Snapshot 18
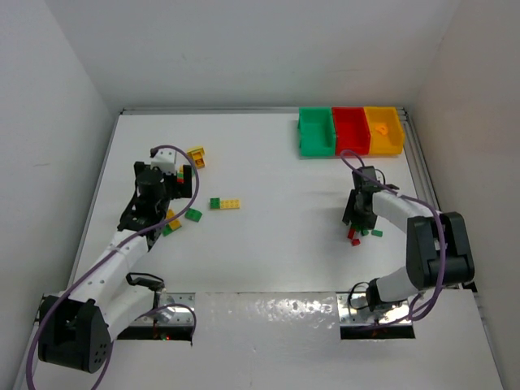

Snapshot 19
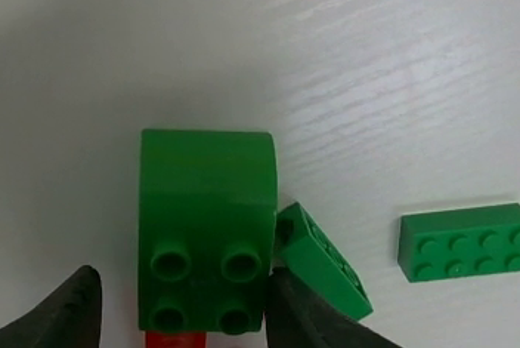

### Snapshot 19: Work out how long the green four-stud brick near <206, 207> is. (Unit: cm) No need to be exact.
approx. 5 centimeters

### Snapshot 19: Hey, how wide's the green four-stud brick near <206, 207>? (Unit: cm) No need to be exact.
approx. 3 centimeters

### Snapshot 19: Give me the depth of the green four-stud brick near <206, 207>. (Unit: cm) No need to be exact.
approx. 13 centimeters

